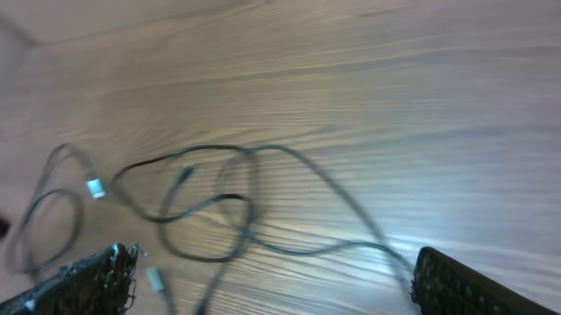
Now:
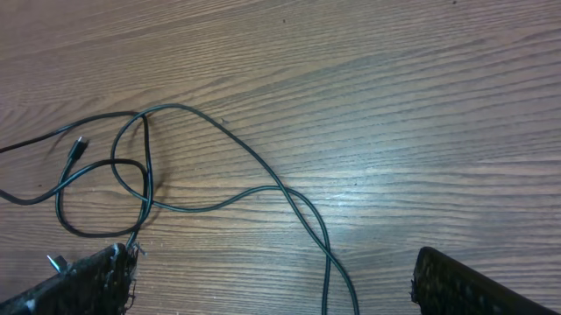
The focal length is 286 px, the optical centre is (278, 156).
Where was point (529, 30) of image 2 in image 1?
out of view
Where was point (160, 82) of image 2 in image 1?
[267, 124]
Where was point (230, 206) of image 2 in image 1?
[328, 256]
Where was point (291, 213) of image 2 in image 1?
[390, 275]
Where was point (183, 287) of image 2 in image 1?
out of view
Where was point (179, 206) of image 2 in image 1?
[274, 245]
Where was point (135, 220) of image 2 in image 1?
[228, 250]
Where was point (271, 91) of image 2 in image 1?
[377, 147]
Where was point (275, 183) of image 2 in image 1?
[376, 241]
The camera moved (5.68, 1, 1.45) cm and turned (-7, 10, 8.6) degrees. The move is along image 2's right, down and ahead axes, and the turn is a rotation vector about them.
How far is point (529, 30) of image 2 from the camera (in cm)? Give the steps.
In image 1: out of view, so can't triangulate
Depth by eye ≈ 26.4 cm
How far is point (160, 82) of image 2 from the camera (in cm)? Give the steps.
In image 1: (267, 124)
Lens distortion: small
Corrected for the turn = (267, 124) rotated by (7, -10, -8.6) degrees = (208, 93)
Shift in x = 208 - 160 = 48 px
Pixels from centre = 208 - 278 = -70 px
Depth = (focal length * move right - pixels from centre * move ahead) / shift = (286 * 5.68 - (-70) * 1.45) / 48 = (1624.48 - (-101.5)) / 48 = 1725.98 / 48 = 36.0 cm
